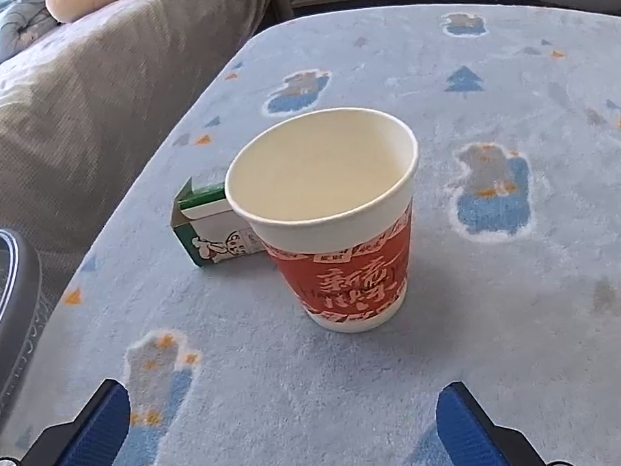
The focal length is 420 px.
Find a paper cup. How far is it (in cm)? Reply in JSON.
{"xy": [323, 185], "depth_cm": 17.3}
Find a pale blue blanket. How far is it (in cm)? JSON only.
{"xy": [619, 275], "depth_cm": 16.3}
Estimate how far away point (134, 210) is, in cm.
30.6
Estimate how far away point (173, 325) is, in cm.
22.4
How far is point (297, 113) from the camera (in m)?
0.333
